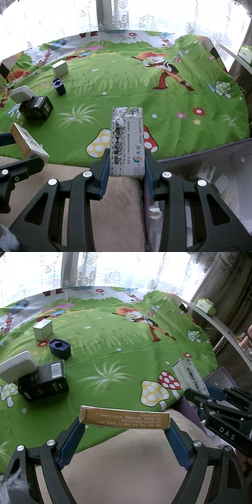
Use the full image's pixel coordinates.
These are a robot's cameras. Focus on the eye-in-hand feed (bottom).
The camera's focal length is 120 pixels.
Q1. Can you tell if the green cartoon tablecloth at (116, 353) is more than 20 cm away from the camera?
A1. yes

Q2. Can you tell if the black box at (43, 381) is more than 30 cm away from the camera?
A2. no

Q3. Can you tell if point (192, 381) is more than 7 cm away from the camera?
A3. yes

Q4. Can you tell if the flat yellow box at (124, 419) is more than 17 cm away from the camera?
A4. no

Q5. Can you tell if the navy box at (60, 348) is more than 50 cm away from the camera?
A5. no

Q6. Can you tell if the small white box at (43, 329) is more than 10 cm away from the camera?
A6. yes

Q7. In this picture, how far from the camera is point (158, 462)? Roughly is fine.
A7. 14 cm

